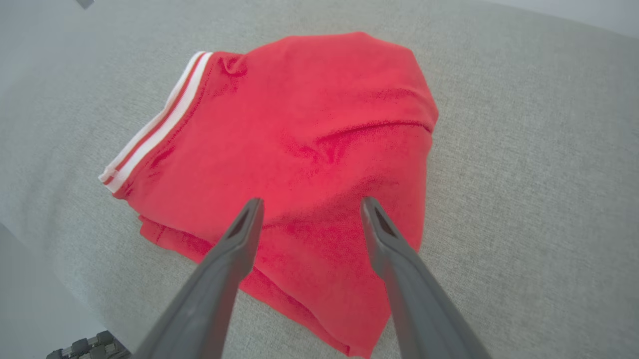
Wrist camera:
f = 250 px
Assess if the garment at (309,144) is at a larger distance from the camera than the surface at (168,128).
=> No
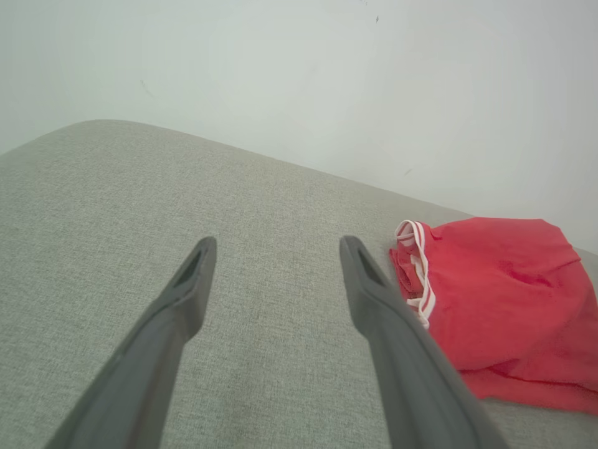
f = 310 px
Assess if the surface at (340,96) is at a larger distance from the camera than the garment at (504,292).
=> Yes
